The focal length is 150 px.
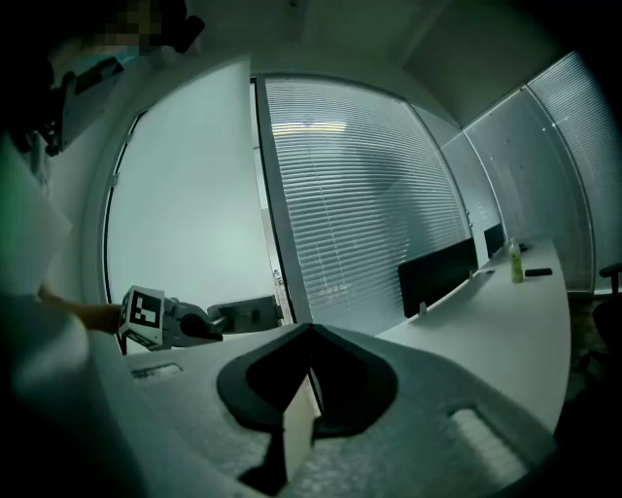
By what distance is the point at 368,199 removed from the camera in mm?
588

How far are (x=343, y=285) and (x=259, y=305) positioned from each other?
0.332 m

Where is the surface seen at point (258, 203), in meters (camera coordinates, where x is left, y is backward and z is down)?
(0.195, -0.496, -0.163)

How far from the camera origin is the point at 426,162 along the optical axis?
72.7 centimetres

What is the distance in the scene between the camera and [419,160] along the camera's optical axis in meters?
0.712

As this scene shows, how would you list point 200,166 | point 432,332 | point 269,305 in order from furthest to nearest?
point 200,166, point 432,332, point 269,305

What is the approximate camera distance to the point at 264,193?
505 millimetres

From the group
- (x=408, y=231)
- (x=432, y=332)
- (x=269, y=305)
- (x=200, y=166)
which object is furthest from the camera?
(x=408, y=231)

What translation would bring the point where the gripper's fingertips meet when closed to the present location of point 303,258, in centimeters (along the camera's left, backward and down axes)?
(2.2, -39.3, -2.1)

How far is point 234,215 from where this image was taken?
1.560ft

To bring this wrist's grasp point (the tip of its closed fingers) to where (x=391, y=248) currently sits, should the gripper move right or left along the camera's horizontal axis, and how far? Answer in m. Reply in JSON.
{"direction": "right", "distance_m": 0.343}

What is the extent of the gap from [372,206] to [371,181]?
12.9 centimetres

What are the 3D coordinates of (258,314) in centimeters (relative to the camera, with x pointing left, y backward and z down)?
(10.5, -26.0, 12.7)

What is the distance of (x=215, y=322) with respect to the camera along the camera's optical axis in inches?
9.66

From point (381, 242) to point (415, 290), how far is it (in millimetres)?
250

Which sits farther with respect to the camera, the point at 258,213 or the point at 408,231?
the point at 408,231

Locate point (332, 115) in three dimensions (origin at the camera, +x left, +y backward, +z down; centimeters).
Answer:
(-11.2, -62.8, -72.7)

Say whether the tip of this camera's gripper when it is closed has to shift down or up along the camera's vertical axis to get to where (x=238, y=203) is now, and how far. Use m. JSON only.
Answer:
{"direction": "up", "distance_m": 0.216}

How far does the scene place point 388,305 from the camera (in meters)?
0.538

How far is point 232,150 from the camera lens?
49.7cm

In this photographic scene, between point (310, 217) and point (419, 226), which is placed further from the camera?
point (419, 226)

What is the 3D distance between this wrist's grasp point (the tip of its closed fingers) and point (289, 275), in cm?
36.8

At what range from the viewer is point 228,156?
0.492 meters

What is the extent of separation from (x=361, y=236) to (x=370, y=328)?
14.32 inches

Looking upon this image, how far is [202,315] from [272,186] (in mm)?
449

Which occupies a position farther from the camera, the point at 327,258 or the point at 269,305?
the point at 327,258

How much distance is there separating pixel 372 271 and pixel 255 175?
1.935 ft
